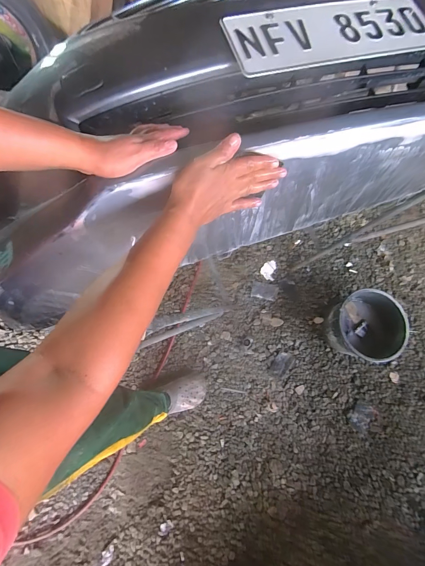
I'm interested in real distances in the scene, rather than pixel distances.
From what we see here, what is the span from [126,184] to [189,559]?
1301 mm

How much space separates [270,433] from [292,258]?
29.45 inches

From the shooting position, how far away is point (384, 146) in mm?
500

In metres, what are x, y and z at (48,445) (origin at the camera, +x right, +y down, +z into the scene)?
(-0.125, 0.124, 0.222)

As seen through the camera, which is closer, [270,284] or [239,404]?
[239,404]

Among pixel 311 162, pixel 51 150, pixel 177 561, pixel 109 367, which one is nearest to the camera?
pixel 109 367

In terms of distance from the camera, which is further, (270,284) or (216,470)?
(270,284)

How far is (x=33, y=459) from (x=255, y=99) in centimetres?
57.3

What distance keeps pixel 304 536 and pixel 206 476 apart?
1.340 ft

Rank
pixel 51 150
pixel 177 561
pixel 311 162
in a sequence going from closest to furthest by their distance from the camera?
pixel 51 150
pixel 311 162
pixel 177 561

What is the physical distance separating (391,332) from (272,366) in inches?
18.61

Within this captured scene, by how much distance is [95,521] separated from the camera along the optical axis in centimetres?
106.5

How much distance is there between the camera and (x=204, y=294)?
4.255 feet

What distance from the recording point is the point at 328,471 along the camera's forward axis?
1.129 metres

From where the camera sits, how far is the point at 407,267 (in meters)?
1.378

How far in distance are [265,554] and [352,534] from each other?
0.327m

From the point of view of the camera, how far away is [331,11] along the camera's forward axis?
526 millimetres

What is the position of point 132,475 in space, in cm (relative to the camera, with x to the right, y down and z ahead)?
(-30.3, 72.9, 110.7)

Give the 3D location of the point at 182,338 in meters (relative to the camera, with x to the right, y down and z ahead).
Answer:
(-0.127, 0.237, 1.241)

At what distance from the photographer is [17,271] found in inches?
19.66

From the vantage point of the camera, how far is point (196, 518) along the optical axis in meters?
1.078

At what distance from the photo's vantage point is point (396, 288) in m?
1.339

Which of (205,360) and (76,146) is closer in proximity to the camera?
(76,146)
